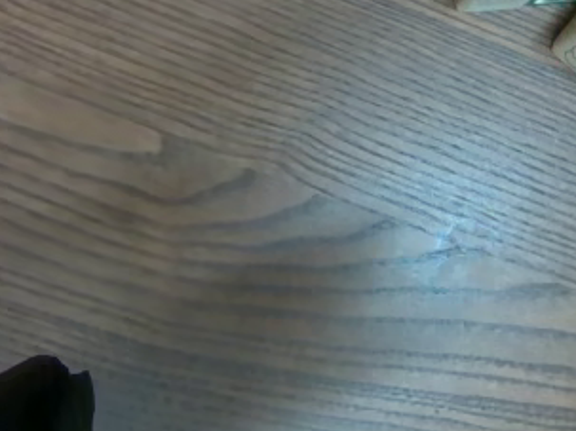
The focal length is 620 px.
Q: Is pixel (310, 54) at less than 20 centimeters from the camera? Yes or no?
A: no
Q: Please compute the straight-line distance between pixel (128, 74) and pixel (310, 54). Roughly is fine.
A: 8 centimeters
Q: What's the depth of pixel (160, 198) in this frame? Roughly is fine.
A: 26 centimeters
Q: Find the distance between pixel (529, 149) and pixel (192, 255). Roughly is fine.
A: 15 centimeters
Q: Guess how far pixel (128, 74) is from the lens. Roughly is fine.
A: 26 centimeters
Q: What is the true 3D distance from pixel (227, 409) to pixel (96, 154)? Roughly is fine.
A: 12 centimeters
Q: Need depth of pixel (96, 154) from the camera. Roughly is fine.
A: 26 centimeters
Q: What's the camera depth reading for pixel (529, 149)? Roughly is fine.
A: 26 centimeters
